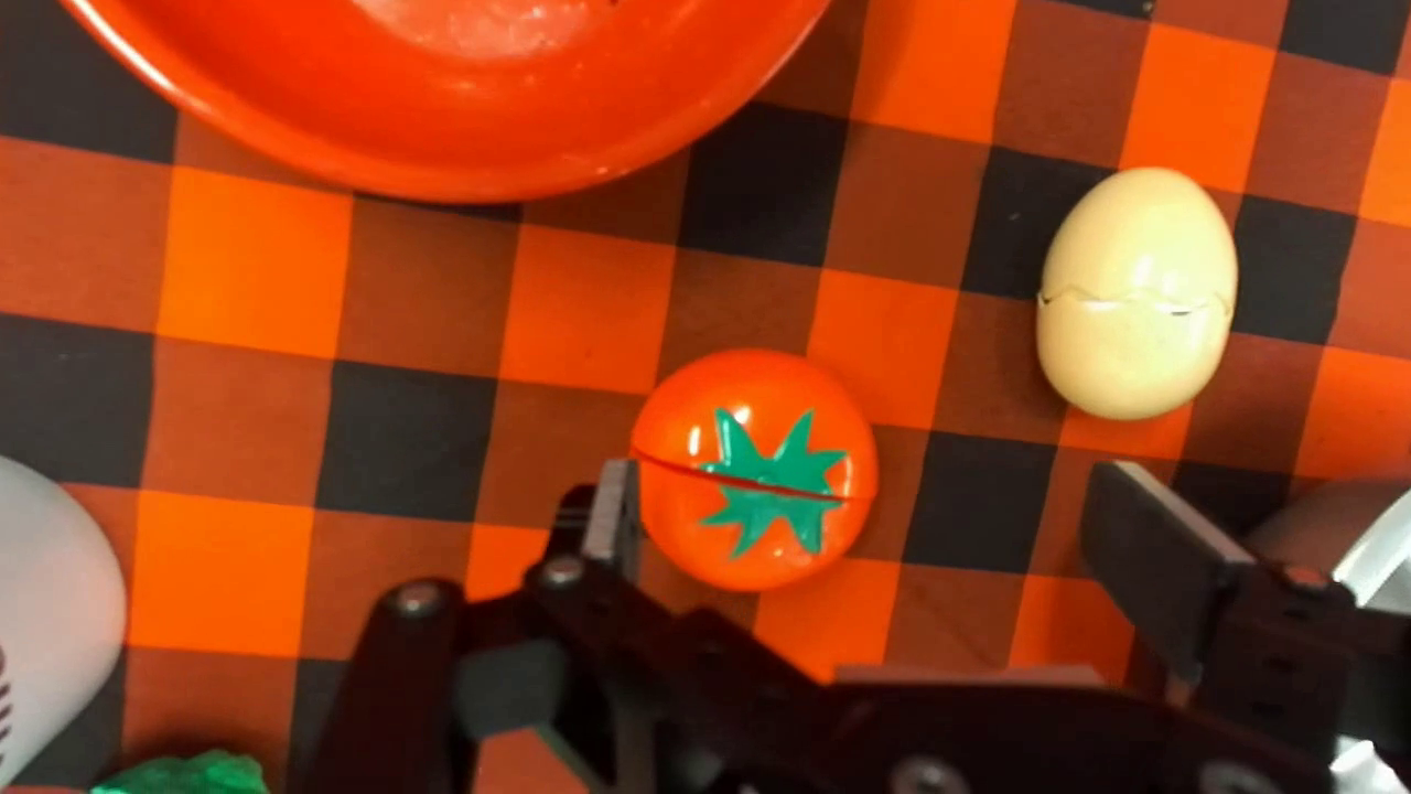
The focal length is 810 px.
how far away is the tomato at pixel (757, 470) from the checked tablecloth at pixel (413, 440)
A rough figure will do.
9 cm
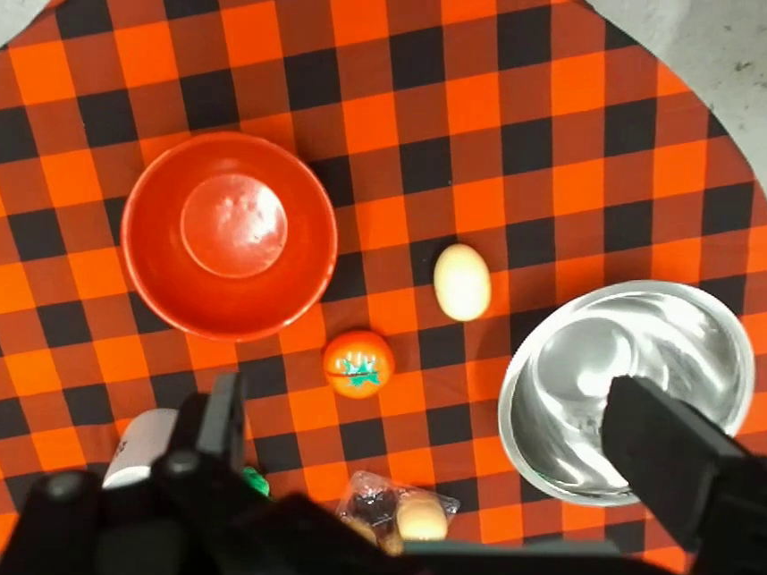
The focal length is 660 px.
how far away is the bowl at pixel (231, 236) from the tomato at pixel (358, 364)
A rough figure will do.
15 cm
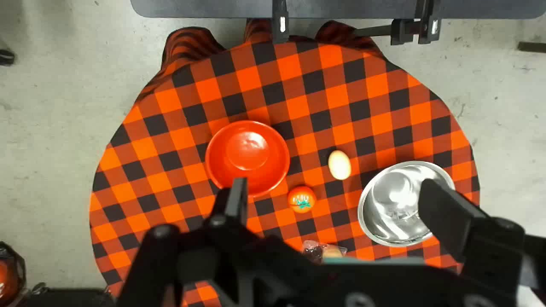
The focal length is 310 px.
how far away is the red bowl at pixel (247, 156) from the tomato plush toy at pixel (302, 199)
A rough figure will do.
15 cm
